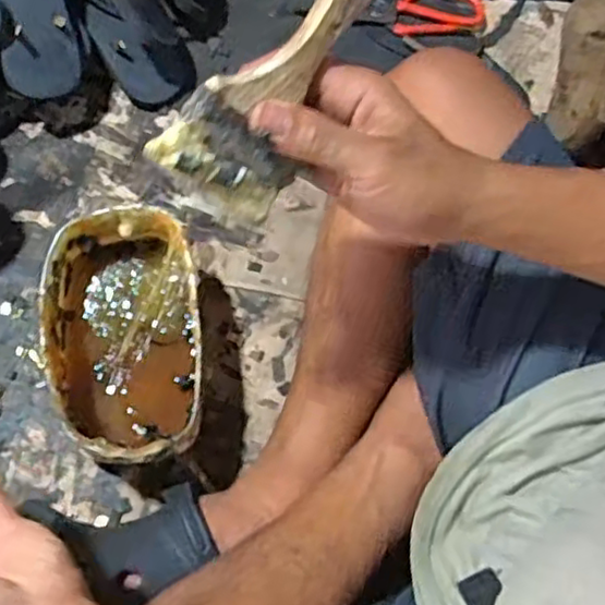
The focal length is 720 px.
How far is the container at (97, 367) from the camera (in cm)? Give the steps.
Opposite edges: (111, 207), (129, 468)
Physical size ≈ 22.2 cm
Apparent size = √((129 − 111)² + (468 − 207)²) = 262 px
Depth = focal length × physical size / apparent size = 720 × 22.2 / 262 = 61.0 cm
